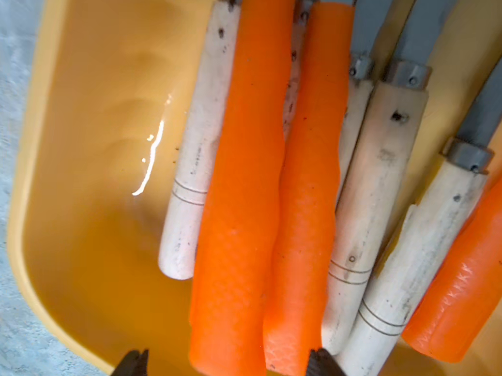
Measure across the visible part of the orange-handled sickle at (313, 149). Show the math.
True size ≈ 14.7 cm
Edges: (288, 374), (330, 2)
Size in the image = sqrt((330 - 288)^2 + (374 - 2)^2) = 374 px
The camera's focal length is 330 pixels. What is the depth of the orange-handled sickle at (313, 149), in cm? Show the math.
Distance = focal length * true size / size in the image = 330 * 14.7 / 374 = 13.0 cm
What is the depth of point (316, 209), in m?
0.134
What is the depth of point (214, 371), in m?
0.135
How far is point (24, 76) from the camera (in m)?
0.192
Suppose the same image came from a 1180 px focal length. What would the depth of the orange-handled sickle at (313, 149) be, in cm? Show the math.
Distance = focal length * true size / size in the image = 1180 * 14.7 / 374 = 46.4 cm
